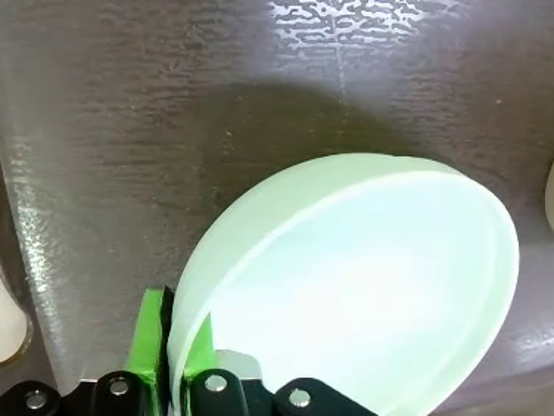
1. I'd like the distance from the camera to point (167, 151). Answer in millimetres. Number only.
169
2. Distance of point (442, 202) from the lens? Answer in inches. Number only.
6.2
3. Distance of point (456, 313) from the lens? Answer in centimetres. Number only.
18.0
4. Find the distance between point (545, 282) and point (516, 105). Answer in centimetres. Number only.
10.0
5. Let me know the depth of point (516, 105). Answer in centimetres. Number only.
18.4
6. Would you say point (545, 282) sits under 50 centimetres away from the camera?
Yes
